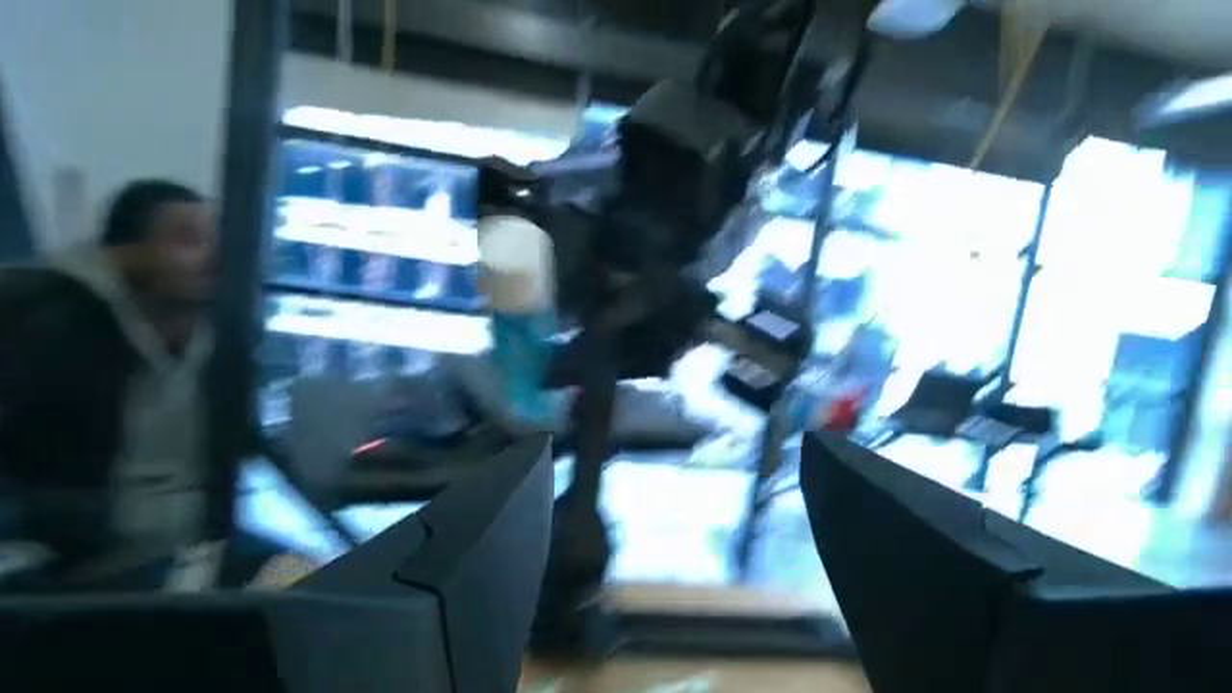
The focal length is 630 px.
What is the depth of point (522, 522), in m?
0.08
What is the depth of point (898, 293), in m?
3.82
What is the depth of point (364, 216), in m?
3.51
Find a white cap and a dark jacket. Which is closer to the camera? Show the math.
White cap: pixel (514, 243), depth ≈ 18.6 cm
Dark jacket: pixel (70, 355), depth ≈ 105.7 cm
Compare the depths: 18.6 < 105.7
Answer: white cap
